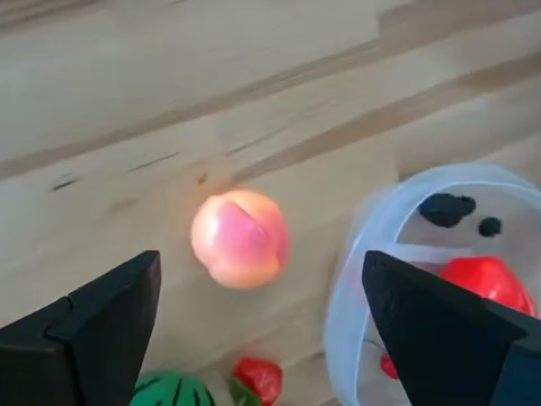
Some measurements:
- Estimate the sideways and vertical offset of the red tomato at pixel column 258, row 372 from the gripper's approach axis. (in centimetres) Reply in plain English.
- In the tool frame, pointing the fingers straight at the red tomato at pixel column 258, row 372 calls for a shift of 0.3 cm right and 11.6 cm down.
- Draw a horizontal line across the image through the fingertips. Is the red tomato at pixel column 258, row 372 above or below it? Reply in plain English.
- The red tomato at pixel column 258, row 372 appears below the fingertips in the image.
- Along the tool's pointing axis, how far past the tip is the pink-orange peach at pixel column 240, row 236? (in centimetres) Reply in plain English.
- The fingertips would draw even with the pink-orange peach at pixel column 240, row 236 after a forward move of 6.6 cm.
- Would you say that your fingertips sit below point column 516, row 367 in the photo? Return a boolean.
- False.
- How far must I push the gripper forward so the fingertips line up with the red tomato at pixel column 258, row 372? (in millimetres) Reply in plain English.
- Moving straight along its axis, the tool tip reaches the level of the red tomato at pixel column 258, row 372 after 78 mm.
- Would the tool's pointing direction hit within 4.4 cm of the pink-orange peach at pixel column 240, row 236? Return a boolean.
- true
